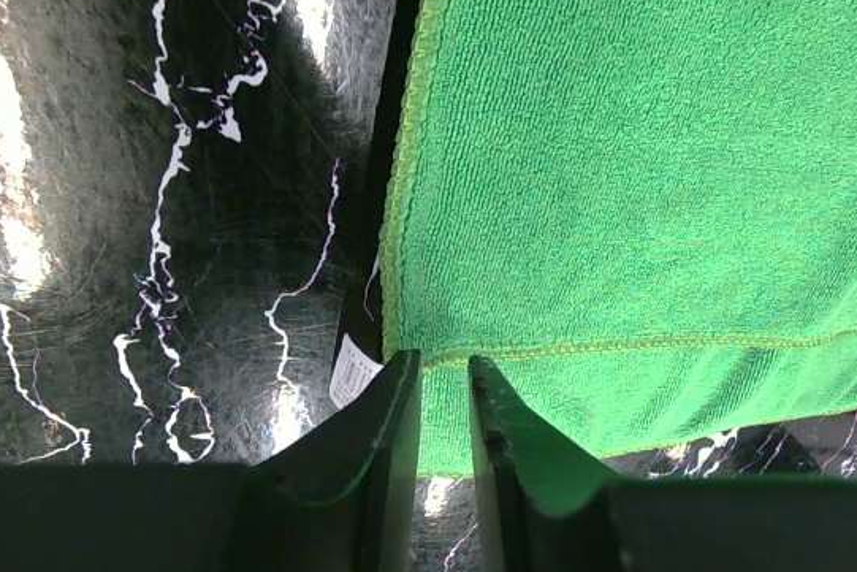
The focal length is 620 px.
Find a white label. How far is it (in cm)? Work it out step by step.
Position in the image: (357, 371)
Edges: (329, 389), (363, 352)
Apparent size = √((363 - 329)² + (389 - 352)²) = 50 px
True size ≈ 1.5 cm
Distance = focal length × true size / apparent size = 620 × 1.5 / 50 = 18.6 cm
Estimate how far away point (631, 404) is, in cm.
22.5
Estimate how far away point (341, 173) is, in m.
0.14
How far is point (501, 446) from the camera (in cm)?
8.9
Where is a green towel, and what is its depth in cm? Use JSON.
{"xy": [674, 186], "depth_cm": 16.7}
